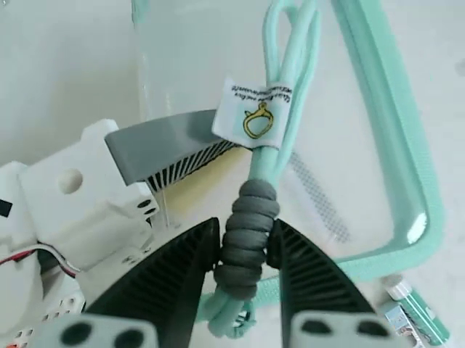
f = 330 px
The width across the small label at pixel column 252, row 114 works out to 3.0 cm.
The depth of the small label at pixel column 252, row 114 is 14.3 cm.
